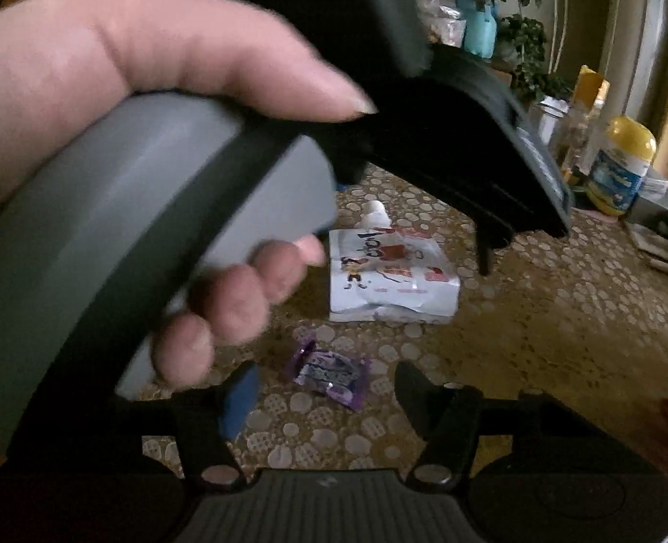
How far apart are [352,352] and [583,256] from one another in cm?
23.0

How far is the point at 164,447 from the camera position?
14.1 cm

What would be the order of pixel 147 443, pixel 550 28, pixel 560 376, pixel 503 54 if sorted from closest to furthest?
1. pixel 147 443
2. pixel 560 376
3. pixel 550 28
4. pixel 503 54

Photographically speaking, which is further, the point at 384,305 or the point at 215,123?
the point at 384,305

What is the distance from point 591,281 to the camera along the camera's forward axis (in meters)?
0.24

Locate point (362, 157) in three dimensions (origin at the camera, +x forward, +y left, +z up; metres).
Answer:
(0.114, -0.009, 0.037)

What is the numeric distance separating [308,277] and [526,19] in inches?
62.03

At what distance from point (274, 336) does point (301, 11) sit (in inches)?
6.43

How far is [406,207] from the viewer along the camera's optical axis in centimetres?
29.7

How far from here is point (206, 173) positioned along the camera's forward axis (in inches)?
2.60

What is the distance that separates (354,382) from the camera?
0.17 m

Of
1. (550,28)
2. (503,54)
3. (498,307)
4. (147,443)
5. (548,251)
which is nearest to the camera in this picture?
(147,443)

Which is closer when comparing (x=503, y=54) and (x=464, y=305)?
(x=464, y=305)

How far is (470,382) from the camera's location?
0.18 m

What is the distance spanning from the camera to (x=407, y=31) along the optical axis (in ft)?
0.23

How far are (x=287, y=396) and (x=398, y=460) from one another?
0.203ft

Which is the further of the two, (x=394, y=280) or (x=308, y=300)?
(x=308, y=300)

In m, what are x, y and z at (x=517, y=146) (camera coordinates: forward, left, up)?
(0.089, -0.052, 0.036)

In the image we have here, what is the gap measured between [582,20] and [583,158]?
1.35 m

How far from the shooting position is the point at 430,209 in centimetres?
29.7

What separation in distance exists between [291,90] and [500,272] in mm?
229

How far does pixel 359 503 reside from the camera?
0.158 feet

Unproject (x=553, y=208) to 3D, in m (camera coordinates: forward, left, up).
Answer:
(0.105, -0.074, 0.022)
